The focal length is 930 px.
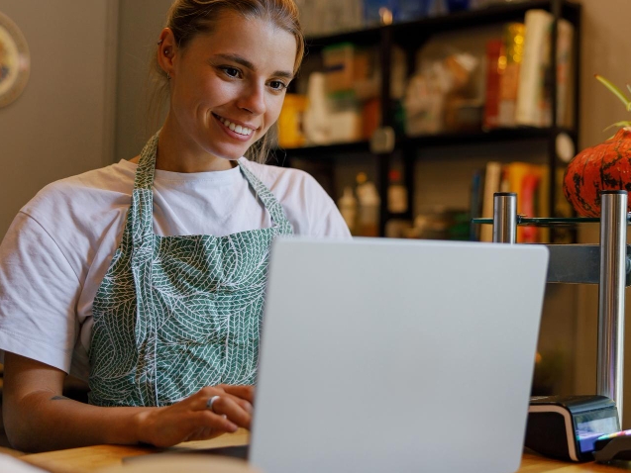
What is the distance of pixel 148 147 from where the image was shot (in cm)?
167

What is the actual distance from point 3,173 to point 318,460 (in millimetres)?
4260

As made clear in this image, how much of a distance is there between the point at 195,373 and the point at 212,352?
43mm

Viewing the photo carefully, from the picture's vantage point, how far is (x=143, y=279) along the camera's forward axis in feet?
4.89

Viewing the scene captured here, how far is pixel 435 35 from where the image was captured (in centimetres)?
366

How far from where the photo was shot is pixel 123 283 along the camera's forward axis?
1496 millimetres

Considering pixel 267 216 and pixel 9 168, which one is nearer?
pixel 267 216

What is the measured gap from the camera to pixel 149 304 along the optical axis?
1481 millimetres

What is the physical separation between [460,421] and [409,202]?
2836 millimetres

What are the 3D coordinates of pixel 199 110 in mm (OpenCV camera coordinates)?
(-195, -212, 1568)

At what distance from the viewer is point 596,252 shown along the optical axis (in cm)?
124

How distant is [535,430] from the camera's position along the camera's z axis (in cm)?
110

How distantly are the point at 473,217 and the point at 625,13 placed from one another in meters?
0.87

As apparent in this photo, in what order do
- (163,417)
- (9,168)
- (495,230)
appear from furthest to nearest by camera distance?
(9,168)
(495,230)
(163,417)

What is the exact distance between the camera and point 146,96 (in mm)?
1925

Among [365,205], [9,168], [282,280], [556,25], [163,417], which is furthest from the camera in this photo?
[9,168]

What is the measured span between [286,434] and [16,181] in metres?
4.29

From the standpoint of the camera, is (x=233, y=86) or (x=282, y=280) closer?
(x=282, y=280)

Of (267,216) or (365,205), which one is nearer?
(267,216)

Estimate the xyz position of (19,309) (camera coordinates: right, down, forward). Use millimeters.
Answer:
(-459, 113, 1440)

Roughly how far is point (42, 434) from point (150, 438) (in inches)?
14.2

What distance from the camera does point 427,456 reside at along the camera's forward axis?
86 centimetres

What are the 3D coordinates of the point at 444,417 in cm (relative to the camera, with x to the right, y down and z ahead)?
(12, 17, 86)
